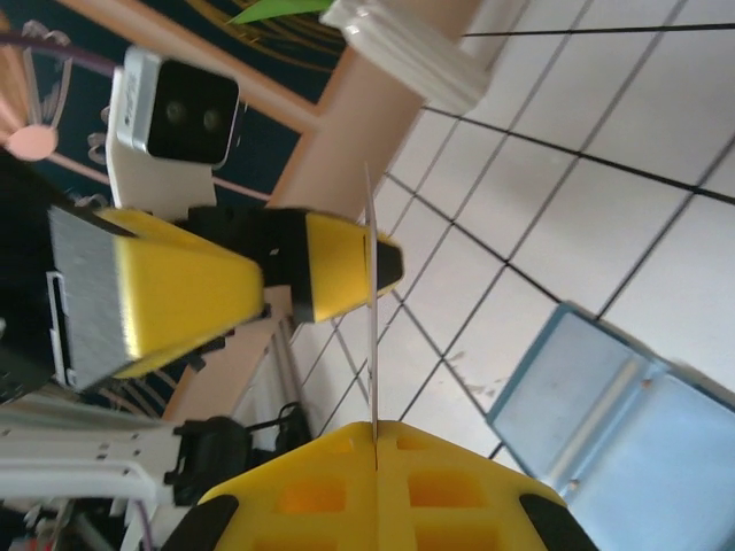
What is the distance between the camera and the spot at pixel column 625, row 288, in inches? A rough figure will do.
11 in

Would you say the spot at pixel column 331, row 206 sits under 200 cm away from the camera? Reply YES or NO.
YES

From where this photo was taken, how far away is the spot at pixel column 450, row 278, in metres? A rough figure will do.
0.43 m

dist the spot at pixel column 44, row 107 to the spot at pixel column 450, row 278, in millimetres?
529 mm

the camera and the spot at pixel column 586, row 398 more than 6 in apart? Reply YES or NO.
YES

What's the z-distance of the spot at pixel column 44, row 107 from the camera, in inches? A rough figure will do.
22 in

